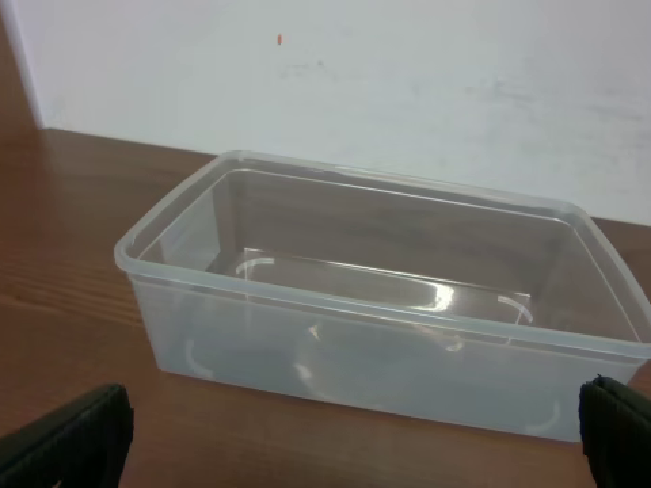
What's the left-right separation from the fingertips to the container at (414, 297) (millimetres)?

About 40 mm to the right, I think.

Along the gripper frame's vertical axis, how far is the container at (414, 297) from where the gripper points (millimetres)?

Shift 149 mm down.

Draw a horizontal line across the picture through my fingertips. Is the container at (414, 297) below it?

No.

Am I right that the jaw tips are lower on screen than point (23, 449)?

No.

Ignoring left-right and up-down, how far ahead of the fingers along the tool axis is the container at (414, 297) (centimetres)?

27.1 cm in the pointing direction.

